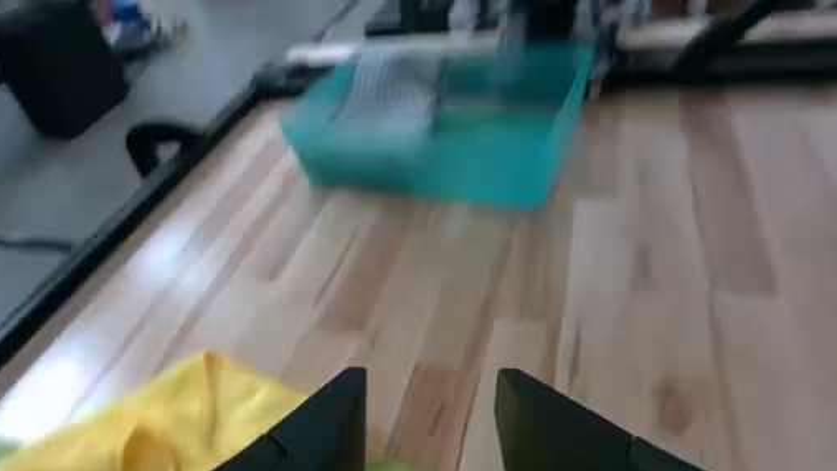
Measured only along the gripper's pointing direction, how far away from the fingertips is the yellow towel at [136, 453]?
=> 15.0 cm
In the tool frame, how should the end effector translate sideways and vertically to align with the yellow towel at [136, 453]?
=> 15.1 cm left / 12.3 cm down
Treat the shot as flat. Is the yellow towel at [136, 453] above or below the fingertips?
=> below
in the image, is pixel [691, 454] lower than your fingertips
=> yes
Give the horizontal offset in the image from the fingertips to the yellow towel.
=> 15.1 cm left
